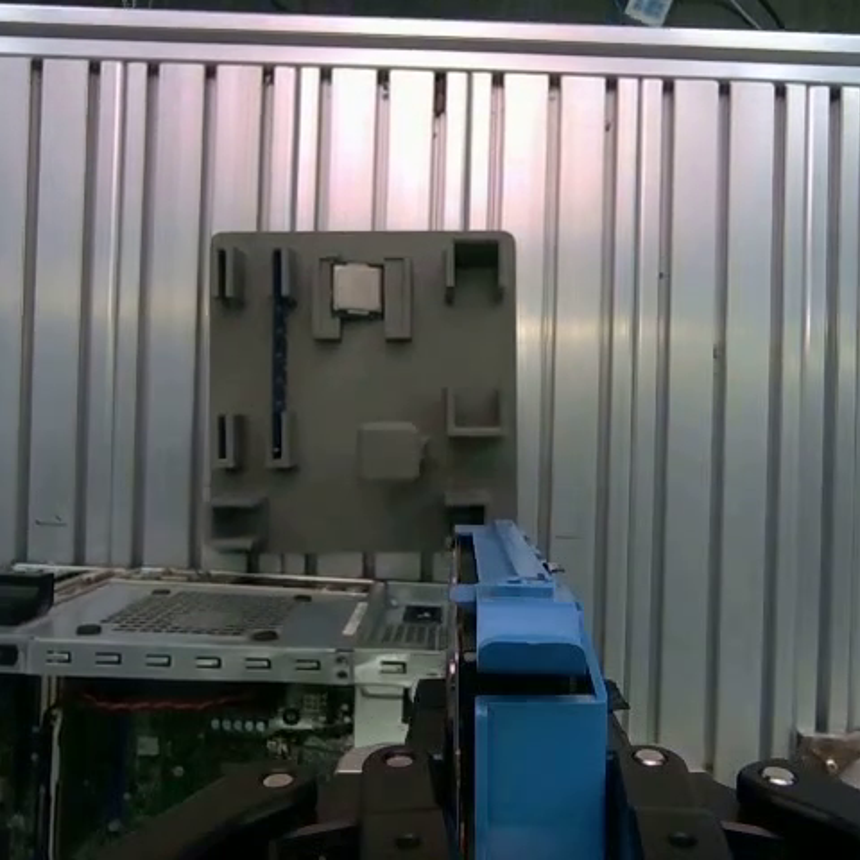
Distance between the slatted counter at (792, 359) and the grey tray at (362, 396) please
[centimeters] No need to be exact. 30 centimeters
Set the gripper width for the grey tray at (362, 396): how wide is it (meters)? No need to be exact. 0.21 meters
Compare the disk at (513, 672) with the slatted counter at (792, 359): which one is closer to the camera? the disk
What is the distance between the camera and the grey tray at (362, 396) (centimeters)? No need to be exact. 48 centimeters
